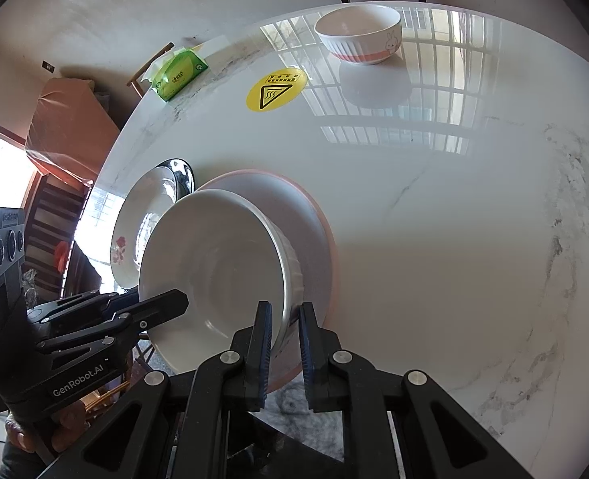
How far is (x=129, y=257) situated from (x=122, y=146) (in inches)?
16.94

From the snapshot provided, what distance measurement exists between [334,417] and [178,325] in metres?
0.144

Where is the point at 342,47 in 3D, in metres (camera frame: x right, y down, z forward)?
(0.058, -0.223, 0.220)

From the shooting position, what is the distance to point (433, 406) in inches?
2.08

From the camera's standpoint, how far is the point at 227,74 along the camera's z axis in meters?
0.385

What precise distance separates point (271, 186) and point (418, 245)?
0.121m

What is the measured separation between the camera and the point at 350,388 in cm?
6.2

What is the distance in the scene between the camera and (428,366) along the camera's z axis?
147 mm

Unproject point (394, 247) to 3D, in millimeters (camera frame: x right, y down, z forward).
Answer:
(80, 6, 185)

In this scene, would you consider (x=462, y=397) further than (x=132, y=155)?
No

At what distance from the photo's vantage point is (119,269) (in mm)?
286

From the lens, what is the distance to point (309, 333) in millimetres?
91

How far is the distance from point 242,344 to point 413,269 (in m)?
0.143

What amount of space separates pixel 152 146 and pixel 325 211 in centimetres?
40.5

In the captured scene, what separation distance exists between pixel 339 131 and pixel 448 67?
0.181 metres

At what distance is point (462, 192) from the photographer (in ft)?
0.564

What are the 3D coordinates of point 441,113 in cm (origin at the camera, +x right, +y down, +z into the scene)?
(15.2, -12.9, 19.7)

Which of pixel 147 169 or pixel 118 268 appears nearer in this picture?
pixel 118 268

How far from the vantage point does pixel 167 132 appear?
0.405m

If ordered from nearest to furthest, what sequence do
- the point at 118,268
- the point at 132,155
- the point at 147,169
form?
the point at 118,268 < the point at 147,169 < the point at 132,155

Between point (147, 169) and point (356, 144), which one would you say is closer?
point (356, 144)

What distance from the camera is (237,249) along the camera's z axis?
171 mm

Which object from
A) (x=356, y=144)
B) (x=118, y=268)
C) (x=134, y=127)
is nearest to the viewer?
(x=356, y=144)
